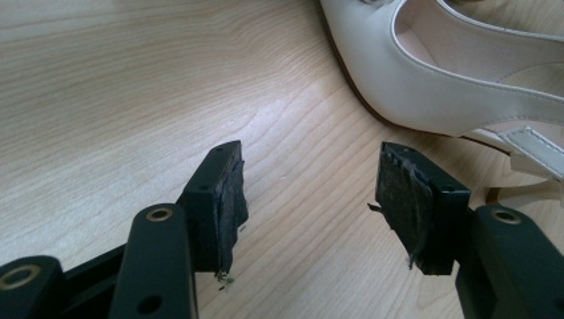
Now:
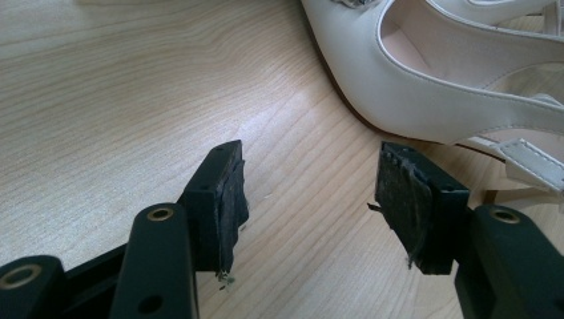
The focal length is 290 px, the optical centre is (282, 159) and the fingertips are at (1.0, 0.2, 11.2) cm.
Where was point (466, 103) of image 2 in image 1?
[474, 94]
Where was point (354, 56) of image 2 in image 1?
[368, 49]
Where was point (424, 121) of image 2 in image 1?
[433, 113]
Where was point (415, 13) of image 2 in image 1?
[426, 14]
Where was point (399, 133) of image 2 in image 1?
[408, 125]
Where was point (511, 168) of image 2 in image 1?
[516, 158]
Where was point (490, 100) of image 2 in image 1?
[497, 92]
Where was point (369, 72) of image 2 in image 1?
[381, 65]
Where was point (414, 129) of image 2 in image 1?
[423, 121]
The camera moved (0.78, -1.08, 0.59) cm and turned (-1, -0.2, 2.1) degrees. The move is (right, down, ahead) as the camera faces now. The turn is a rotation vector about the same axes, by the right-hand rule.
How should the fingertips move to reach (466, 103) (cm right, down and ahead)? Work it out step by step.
In image 1: (474, 94)
Lens distortion: small
Corrected for the turn = (474, 94) rotated by (1, 0.2, -2.1) degrees = (474, 81)
Disparity in y = 81 - 103 = -22 px
Pixels from centre = 81 - 159 = -78 px
Depth = (focal length × move down - pixels from centre × move ahead) / disparity = (290 × (-1.08) - (-78) × 0.59) / (-22) = (-313.2 - (-46.02)) / (-22) = -267.18 / (-22) = 12.1 cm
Right of the camera = (x - centre x) × depth / focal length = (466 - 282) × 12.1 / 290 = 7.7 cm
Down from the camera = (y - centre y) × depth / focal length = (103 - 159) × 12.1 / 290 = -2.3 cm
Offset = (right, down, depth) - fingertips = (7.7, -2.3, 12.1) - (1.0, 0.2, 11.2) = (6.7, -2.5, 0.9) cm
Between the fingers? no
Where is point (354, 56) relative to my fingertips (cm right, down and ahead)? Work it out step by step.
In image 1: (368, 49)
Lens distortion: small
Corrected for the turn = (368, 49) rotated by (1, 0.2, -2.1) degrees = (365, 40)
Disparity in y = 40 - 56 = -16 px
Pixels from centre = 40 - 159 = -119 px
Depth = (focal length × move down - pixels from centre × move ahead) / disparity = (290 × (-1.08) - (-119) × 0.59) / (-16) = (-313.2 - (-70.21)) / (-16) = -242.99 / (-16) = 15.2 cm
Right of the camera = (x - centre x) × depth / focal length = (354 - 282) × 15.2 / 290 = 3.8 cm
Down from the camera = (y - centre y) × depth / focal length = (56 - 159) × 15.2 / 290 = -5.4 cm
Offset = (right, down, depth) - fingertips = (3.8, -5.4, 15.2) - (1.0, 0.2, 11.2) = (2.8, -5.6, 4.0) cm
Between the fingers? no
